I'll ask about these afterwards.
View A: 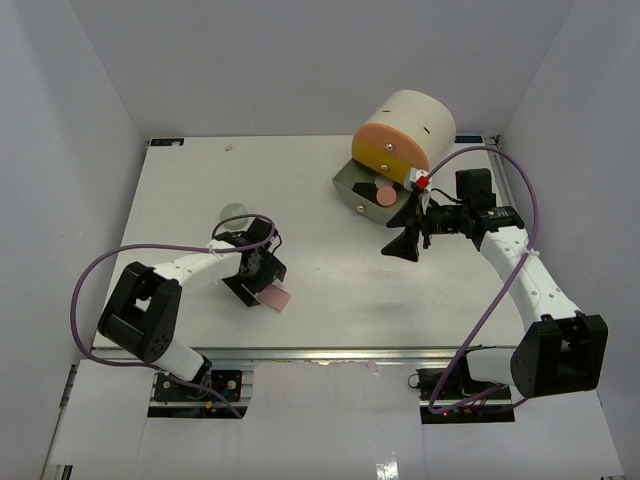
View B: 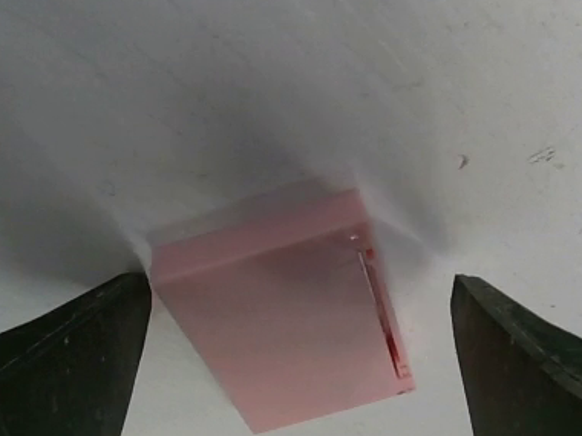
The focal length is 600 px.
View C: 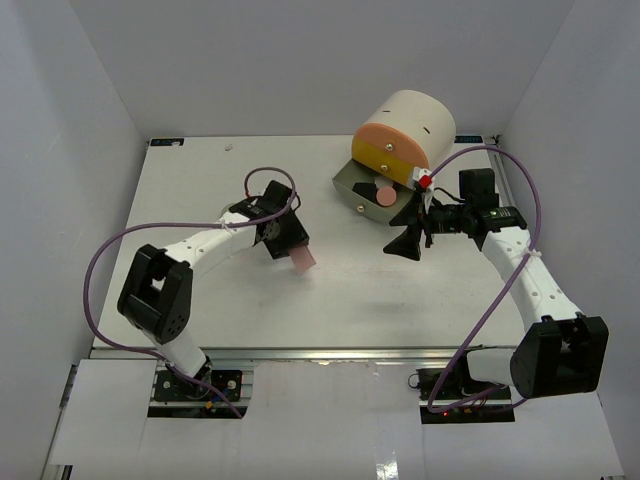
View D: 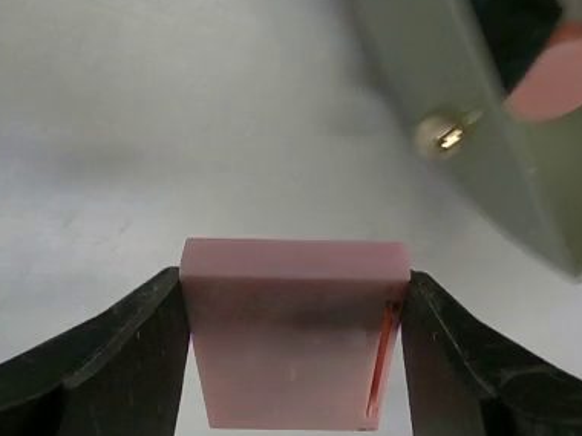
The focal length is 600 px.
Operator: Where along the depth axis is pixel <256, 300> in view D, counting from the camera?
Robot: 14.1 cm.
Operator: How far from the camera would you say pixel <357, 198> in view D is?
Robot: 32.8 cm.
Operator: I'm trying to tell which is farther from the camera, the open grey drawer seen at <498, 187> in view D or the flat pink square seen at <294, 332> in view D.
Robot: The open grey drawer.
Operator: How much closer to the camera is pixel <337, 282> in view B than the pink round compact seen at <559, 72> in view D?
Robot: 14.6 cm.
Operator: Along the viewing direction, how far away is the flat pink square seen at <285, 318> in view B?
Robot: 15.9 cm.
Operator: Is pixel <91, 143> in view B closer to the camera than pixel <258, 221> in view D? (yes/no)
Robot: Yes.
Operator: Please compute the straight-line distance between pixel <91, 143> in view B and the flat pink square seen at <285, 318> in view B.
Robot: 6.7 cm.
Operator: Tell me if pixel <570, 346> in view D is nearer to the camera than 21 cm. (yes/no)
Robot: No.
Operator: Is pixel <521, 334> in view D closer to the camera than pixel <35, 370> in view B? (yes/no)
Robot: No.
